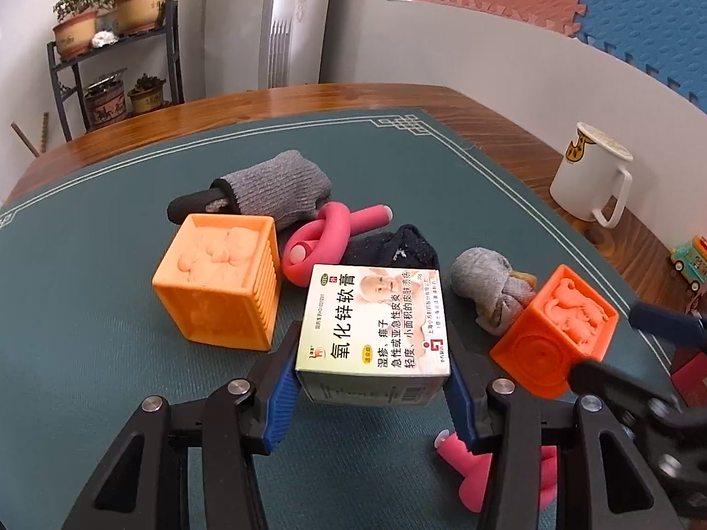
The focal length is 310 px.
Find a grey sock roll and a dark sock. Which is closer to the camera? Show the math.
Grey sock roll: at (277, 187), depth ≈ 18.8 cm
Dark sock: at (397, 246), depth ≈ 16.8 cm
Comparison: 16.8 < 18.8
Answer: dark sock
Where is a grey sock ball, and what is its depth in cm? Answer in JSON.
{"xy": [491, 291], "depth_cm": 15.5}
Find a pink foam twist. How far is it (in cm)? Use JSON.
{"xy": [327, 241], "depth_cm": 16.6}
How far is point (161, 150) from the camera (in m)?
0.30
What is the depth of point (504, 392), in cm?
7.2
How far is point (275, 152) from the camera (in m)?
0.32
